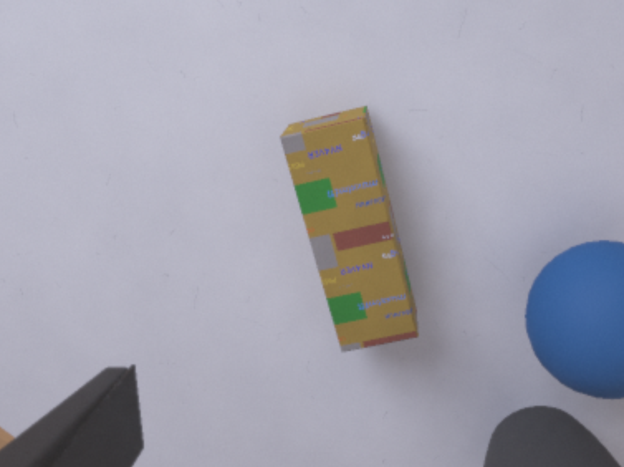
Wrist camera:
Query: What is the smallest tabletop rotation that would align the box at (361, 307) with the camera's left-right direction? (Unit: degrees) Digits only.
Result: 75
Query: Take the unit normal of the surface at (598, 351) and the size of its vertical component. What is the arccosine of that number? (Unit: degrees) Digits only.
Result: 22
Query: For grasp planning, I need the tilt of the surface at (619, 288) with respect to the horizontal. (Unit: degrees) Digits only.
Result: 48
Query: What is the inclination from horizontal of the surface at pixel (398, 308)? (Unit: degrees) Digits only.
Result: 0
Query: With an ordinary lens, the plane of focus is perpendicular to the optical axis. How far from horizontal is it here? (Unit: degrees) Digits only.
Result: 21
